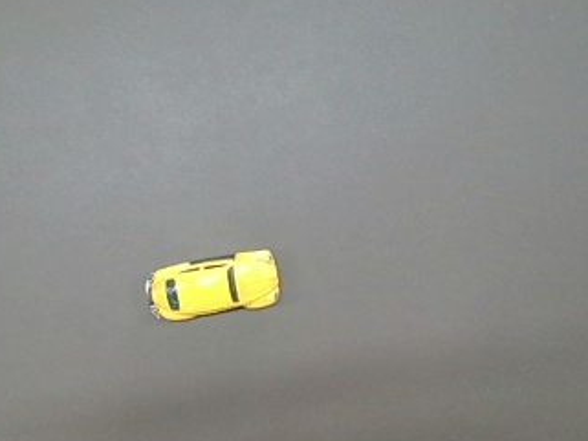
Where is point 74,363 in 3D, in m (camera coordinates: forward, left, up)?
(0.587, 0.189, -0.123)

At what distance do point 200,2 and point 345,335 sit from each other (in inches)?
11.93

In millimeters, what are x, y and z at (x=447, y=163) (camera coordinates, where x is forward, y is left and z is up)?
(615, -126, 46)

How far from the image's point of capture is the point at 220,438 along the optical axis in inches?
23.63

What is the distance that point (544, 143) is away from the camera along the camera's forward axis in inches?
24.50

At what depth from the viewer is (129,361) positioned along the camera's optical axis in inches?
23.31

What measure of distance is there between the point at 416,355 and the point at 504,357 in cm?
7.5

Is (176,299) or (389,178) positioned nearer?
(176,299)

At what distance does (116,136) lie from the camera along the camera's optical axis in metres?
0.589

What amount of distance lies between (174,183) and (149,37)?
0.401 feet

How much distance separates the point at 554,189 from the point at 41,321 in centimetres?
44.8

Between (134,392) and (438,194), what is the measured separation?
30.8 centimetres

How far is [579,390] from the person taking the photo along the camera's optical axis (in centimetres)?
62.8

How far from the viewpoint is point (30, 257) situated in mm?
583

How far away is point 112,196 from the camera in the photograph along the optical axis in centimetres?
58.9

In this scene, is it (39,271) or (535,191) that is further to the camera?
(535,191)

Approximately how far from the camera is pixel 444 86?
614mm

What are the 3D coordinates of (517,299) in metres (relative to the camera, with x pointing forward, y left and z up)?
(0.622, -0.188, -0.068)

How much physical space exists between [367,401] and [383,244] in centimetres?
13.6

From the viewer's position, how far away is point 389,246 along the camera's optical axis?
611 millimetres
